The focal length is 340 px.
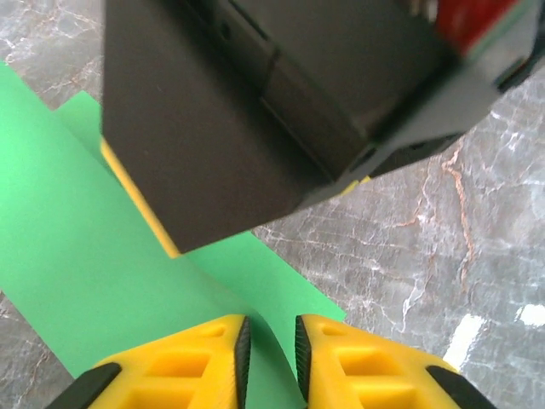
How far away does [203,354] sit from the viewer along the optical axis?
0.070m

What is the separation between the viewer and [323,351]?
69 millimetres

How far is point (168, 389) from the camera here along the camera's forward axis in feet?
0.190

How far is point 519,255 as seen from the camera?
0.521ft

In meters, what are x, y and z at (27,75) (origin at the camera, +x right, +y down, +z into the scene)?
(-0.144, -0.078, 0.198)

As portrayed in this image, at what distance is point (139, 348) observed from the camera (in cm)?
7.0

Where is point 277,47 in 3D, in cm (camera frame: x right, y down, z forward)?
(0.1, -2.3, 4.8)

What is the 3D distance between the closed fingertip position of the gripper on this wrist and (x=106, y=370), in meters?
0.045

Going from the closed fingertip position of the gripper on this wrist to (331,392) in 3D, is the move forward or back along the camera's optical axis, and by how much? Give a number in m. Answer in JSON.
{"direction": "back", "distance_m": 0.037}

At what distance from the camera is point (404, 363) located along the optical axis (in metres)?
0.064

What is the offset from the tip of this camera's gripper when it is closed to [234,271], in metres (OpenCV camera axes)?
(-0.017, -0.004, 0.061)

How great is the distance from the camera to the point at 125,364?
0.064 metres

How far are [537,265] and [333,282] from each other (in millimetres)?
98

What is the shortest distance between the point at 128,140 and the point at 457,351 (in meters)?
0.153

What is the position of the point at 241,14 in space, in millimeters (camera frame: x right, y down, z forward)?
(-4, -30, 52)

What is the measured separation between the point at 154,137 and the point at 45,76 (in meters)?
0.183

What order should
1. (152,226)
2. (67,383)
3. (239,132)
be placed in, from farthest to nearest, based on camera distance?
(67,383), (152,226), (239,132)

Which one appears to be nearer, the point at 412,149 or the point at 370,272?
the point at 412,149

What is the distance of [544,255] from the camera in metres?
0.159

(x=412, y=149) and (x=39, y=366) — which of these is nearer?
(x=412, y=149)

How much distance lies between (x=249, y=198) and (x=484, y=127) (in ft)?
0.608

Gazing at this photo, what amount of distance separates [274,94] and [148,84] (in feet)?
0.085

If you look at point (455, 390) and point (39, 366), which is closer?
point (455, 390)

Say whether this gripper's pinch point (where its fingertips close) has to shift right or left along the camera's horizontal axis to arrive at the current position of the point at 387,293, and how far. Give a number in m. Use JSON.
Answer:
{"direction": "right", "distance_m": 0.053}

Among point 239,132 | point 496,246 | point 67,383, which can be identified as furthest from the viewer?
point 496,246

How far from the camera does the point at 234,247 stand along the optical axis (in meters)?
0.159

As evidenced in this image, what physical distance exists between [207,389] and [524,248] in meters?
0.170
